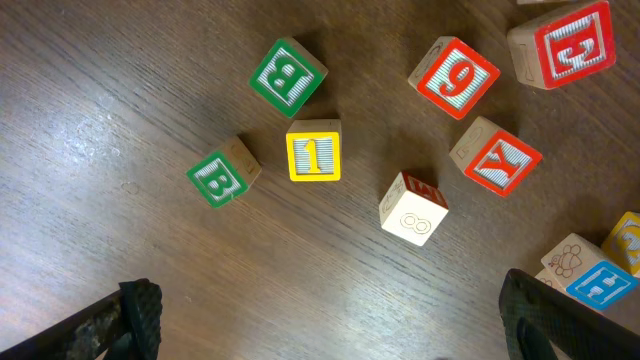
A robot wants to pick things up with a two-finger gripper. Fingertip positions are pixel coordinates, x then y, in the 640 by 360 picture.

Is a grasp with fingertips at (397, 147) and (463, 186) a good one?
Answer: No

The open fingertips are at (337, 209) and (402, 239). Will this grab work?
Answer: No

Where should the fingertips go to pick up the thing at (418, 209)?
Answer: [[356, 181], [453, 227]]

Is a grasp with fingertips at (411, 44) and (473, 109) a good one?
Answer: Yes

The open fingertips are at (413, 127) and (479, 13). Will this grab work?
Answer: Yes

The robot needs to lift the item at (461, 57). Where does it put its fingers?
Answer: [[406, 47], [482, 101]]

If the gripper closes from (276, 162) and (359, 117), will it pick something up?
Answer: Yes

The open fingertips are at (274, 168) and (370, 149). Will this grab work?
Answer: Yes

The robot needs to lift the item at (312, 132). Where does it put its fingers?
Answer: [[277, 145], [359, 142]]

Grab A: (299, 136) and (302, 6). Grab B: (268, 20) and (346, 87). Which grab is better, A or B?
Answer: B

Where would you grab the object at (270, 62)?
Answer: [[258, 43], [326, 104]]

